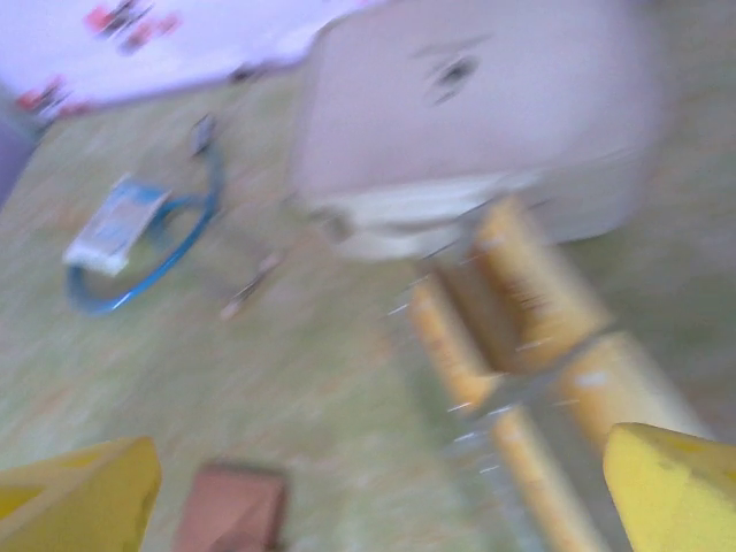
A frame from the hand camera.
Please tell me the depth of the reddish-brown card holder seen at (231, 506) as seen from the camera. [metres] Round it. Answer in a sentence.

Looking through the camera, the reddish-brown card holder seen at (231, 506) is about 0.32 m away.

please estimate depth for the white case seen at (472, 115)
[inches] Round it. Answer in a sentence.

The z-distance from the camera to the white case seen at (472, 115) is 12 in.

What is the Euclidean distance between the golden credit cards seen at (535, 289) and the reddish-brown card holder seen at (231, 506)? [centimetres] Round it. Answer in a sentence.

The 3D distance between the golden credit cards seen at (535, 289) and the reddish-brown card holder seen at (231, 506) comes to 26 cm.

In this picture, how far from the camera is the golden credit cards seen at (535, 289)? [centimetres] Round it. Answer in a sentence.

The golden credit cards seen at (535, 289) has a depth from the camera of 23 cm.

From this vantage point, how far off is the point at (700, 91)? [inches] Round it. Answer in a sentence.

The z-distance from the camera to the point at (700, 91) is 15 in.

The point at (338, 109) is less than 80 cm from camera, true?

yes

